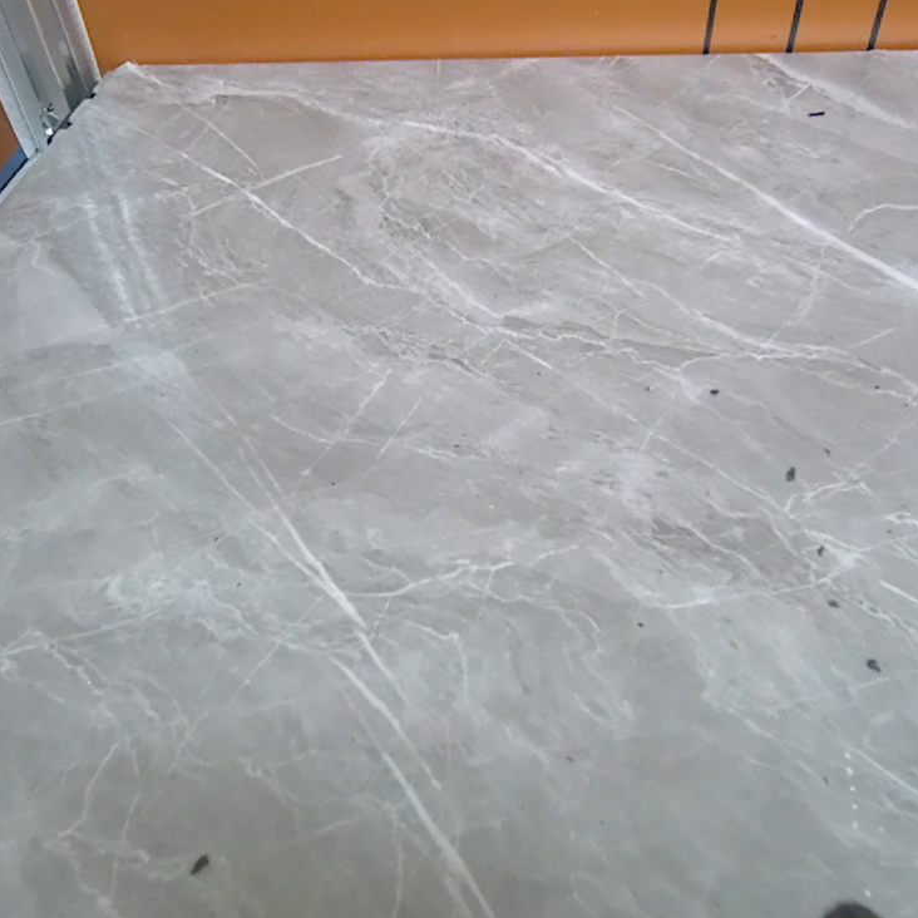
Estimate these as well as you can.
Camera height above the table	6.8 in
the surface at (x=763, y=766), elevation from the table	0.0 in
